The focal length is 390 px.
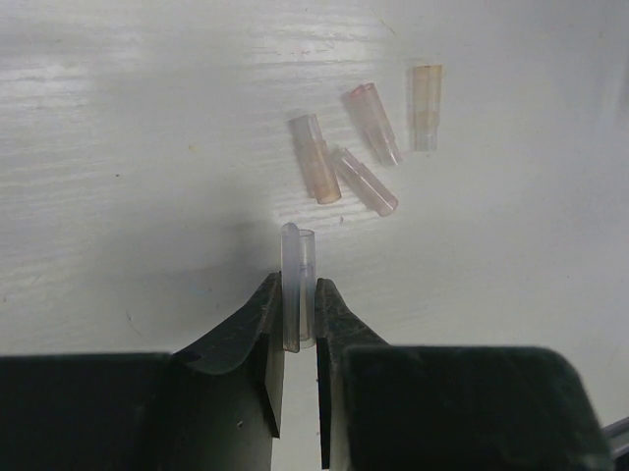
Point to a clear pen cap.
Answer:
(297, 285)

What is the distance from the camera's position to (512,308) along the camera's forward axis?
21.7cm

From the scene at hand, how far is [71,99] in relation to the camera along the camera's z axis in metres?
0.113

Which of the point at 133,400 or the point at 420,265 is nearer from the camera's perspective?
the point at 133,400

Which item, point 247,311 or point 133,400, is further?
point 247,311

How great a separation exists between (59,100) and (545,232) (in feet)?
0.730

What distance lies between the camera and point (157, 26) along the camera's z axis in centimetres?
11.4

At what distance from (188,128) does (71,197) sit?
0.142 feet

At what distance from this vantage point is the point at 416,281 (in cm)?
18.5

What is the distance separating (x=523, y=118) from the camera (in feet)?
0.569

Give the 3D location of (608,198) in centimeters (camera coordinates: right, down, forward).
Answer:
(16.3, -2.4, 21.3)

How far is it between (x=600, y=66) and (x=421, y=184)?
106 millimetres

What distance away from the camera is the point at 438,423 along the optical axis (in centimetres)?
3.0

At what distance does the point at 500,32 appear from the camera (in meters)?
0.155

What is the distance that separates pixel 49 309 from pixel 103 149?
5.9 cm

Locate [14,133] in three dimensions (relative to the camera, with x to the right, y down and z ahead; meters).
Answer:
(-0.089, -0.031, 0.111)

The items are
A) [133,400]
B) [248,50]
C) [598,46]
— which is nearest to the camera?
[133,400]

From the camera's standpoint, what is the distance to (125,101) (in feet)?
0.387
